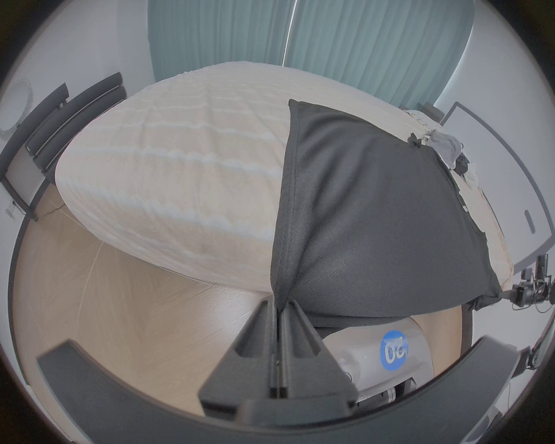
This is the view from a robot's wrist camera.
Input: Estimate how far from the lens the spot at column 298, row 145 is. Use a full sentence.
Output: Relative to the camera, the spot at column 298, row 145 sits at a depth of 203 millimetres.
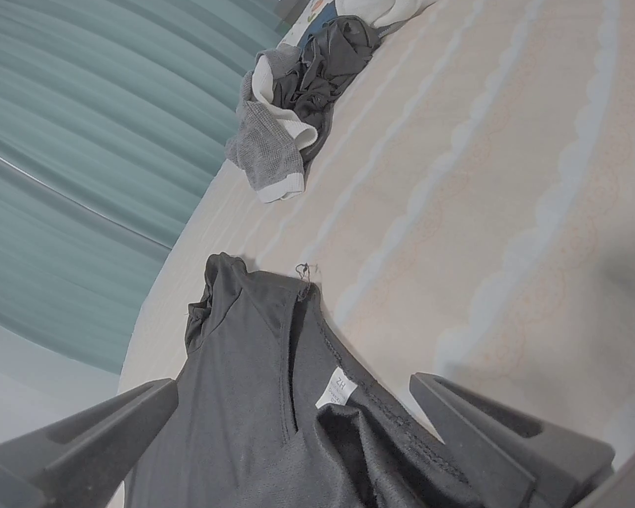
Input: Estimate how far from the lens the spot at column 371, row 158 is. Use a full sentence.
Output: Relative to the camera, the spot at column 371, row 158 sits at a depth of 228 millimetres.
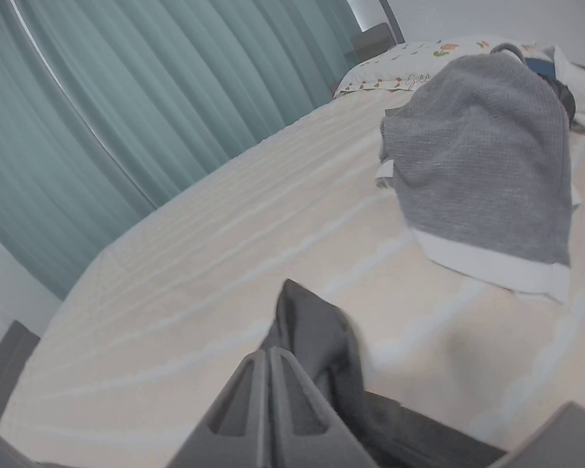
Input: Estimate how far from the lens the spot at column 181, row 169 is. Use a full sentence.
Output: Relative to the camera, the spot at column 181, row 169 sits at a depth of 1190 millimetres.
